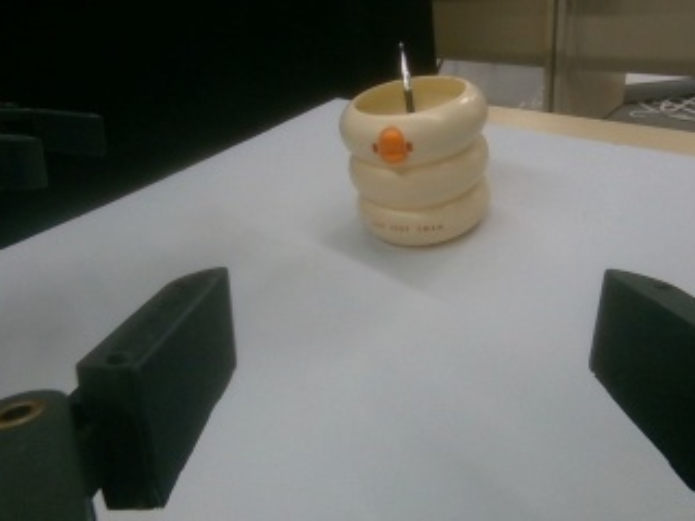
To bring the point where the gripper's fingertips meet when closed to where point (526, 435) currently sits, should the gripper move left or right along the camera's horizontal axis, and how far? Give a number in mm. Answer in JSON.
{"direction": "right", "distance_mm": 70}

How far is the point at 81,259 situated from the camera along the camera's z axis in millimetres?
440

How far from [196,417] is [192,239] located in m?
0.373

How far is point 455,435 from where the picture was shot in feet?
0.732

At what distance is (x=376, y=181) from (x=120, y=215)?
0.309 metres

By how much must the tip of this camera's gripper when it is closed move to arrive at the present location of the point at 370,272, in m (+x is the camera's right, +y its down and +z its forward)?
(0.003, 0.002, 0.227)

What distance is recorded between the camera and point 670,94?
2199mm

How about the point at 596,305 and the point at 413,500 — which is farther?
the point at 596,305

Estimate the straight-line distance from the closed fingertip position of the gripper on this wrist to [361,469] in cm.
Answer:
14.1

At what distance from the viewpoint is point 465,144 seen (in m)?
0.306

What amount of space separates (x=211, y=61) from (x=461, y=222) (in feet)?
1.730

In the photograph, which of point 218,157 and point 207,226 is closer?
point 207,226

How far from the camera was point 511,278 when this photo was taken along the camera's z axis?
303 mm

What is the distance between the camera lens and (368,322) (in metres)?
0.298

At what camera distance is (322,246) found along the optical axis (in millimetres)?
379

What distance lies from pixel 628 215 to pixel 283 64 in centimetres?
62.3

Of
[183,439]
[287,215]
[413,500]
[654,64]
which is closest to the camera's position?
[183,439]

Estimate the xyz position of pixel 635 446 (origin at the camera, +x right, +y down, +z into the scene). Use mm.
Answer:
(126, 82, 200)

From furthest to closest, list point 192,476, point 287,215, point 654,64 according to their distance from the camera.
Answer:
point 654,64 > point 287,215 > point 192,476

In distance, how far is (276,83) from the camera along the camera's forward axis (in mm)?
778

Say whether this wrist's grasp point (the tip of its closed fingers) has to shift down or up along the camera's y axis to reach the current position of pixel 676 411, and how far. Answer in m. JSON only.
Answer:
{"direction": "down", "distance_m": 0.018}

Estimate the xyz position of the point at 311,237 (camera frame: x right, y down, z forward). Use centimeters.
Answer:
(-2.9, -1.9, 39.3)

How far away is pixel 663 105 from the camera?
2117 mm

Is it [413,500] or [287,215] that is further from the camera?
[287,215]

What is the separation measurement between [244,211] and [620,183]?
328 mm

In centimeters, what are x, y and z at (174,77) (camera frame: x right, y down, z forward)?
(-23.8, -25.4, 66.0)

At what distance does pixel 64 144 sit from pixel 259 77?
1.679 ft
